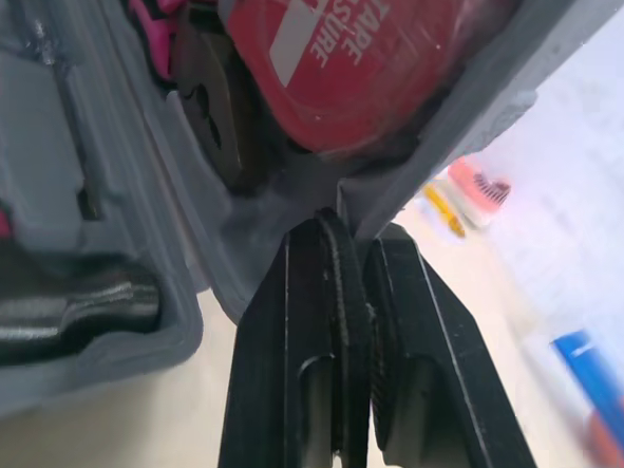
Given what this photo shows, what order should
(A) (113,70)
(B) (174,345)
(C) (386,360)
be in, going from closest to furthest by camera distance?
(C) (386,360), (B) (174,345), (A) (113,70)

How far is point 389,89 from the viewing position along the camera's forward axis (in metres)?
0.07

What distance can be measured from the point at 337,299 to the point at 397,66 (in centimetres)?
3.8

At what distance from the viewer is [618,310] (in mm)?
517

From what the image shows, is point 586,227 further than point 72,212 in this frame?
Yes

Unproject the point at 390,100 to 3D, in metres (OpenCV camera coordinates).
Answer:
(0.013, -0.022, 0.068)

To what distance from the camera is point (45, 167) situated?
0.391 ft

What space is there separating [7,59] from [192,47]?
68 millimetres

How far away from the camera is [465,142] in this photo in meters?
0.06

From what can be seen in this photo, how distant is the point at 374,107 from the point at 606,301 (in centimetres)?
59.5

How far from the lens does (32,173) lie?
0.12 metres

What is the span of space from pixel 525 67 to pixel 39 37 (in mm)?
169

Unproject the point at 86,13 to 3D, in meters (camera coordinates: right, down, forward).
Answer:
(-0.083, -0.081, 0.150)

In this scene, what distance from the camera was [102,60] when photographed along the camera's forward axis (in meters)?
0.14

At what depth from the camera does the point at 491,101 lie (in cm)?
5.7

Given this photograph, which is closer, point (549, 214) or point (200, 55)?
point (200, 55)

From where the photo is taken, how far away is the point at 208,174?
11.7 centimetres

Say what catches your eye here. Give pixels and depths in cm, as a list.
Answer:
- red tape measure (345, 52): 7.4 cm
